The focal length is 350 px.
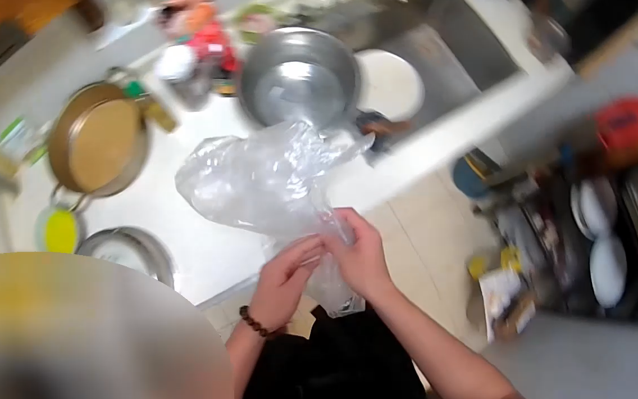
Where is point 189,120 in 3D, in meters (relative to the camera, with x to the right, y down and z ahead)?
(-0.310, -0.186, 0.770)

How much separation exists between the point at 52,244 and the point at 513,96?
127.7 centimetres

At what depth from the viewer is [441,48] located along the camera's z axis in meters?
1.073

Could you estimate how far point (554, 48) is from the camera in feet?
2.659

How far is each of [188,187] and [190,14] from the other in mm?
435

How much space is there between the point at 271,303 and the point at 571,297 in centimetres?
137.5

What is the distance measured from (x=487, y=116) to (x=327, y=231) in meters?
0.615

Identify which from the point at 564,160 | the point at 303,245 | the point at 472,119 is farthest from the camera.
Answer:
the point at 564,160

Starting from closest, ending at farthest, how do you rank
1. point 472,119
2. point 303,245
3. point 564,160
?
point 303,245 → point 472,119 → point 564,160

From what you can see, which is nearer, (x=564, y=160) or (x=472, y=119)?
(x=472, y=119)

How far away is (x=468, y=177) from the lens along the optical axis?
5.026 ft

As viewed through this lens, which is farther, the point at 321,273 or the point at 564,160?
the point at 564,160

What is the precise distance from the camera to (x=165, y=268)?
68.9 cm

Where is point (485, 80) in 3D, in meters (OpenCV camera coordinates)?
(0.549, -0.382, 0.992)

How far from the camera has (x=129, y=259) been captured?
64.8 cm

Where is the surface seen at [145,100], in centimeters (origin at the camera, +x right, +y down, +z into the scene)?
(-39.3, -22.1, 68.8)

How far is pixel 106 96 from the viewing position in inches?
29.06

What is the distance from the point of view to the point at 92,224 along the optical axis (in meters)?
0.711

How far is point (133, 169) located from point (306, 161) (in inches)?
21.00

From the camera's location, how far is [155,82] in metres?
0.659

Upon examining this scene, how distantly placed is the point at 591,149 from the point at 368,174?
72.3 cm

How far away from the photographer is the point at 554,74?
0.817 meters
